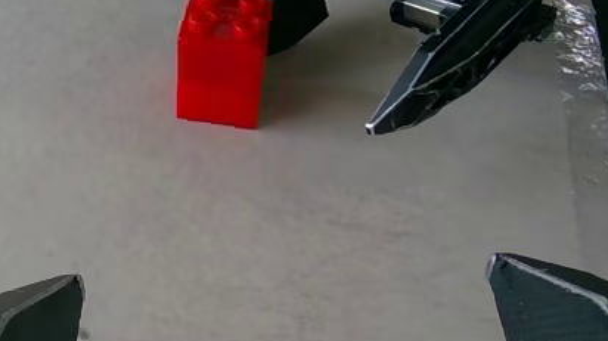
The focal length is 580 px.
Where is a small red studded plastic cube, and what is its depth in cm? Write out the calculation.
Pixel: (223, 34)
Edge pixels: (177, 51), (265, 61)
Size in pixels = sqrt((265 - 177)^2 + (61 - 51)^2) = 89 px
Real size: about 3.2 cm
Depth = focal length * real size / size in pixels = 580 * 3.2 / 89 = 20.9 cm
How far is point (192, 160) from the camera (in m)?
0.218
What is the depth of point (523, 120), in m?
0.238
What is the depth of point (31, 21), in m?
0.265
